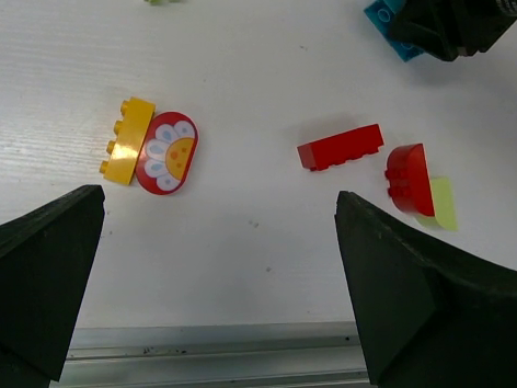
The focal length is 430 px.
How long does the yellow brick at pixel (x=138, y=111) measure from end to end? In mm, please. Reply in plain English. 63 mm.
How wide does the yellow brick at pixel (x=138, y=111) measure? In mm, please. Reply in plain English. roughly 19 mm
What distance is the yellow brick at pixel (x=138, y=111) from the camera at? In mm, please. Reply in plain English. 319 mm or so.
